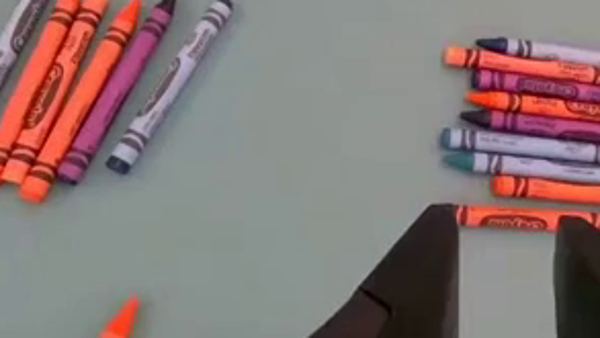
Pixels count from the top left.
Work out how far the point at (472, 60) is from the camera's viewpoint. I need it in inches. 11.2 in.
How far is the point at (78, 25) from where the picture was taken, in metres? 0.293 m.
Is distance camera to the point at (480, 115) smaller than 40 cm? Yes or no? Yes.
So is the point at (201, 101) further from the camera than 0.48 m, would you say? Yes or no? No.
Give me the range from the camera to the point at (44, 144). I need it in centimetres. 28.2 cm.
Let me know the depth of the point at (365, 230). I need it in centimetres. 27.2 cm.
